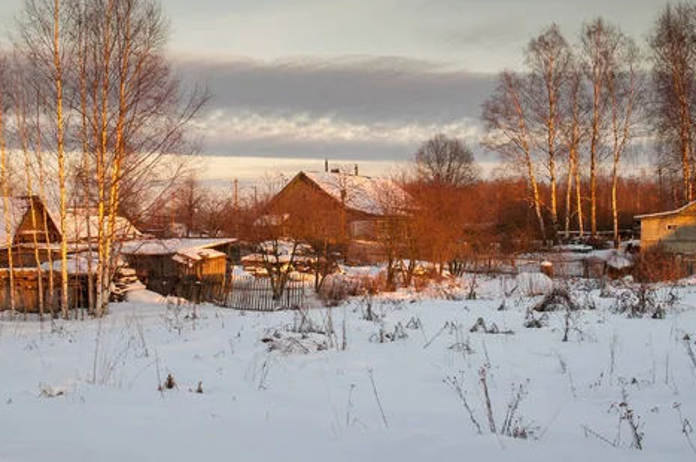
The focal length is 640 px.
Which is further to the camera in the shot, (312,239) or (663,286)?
(312,239)

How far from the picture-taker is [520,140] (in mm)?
34711

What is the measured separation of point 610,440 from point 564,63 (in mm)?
31745

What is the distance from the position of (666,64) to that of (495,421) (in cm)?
2539

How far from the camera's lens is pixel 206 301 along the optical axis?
835 inches

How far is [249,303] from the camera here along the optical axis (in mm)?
20644

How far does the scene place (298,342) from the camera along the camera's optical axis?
740cm

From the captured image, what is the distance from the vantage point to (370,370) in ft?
20.0

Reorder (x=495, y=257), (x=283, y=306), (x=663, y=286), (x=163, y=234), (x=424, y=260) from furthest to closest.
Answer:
(x=163, y=234) > (x=495, y=257) > (x=424, y=260) > (x=283, y=306) > (x=663, y=286)

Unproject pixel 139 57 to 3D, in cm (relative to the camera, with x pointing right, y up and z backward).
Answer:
(-534, 444, -1604)

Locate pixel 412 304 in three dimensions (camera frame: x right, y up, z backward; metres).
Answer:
(1.31, -1.51, -13.21)

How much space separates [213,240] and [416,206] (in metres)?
8.73

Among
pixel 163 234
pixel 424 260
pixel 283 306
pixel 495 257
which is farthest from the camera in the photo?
pixel 163 234

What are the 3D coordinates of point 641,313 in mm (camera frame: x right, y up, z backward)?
(4216, -1186, -9344)

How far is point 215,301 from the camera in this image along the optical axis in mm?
20797

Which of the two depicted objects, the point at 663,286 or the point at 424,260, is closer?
the point at 663,286

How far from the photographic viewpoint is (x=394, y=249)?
23.5 meters

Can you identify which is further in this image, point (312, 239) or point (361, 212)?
point (361, 212)

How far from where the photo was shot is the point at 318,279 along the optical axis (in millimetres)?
22829

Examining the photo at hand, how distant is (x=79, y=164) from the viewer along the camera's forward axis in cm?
1609

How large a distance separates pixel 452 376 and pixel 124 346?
4.70 metres

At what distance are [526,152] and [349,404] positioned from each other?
31720mm

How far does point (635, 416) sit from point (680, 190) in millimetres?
47080
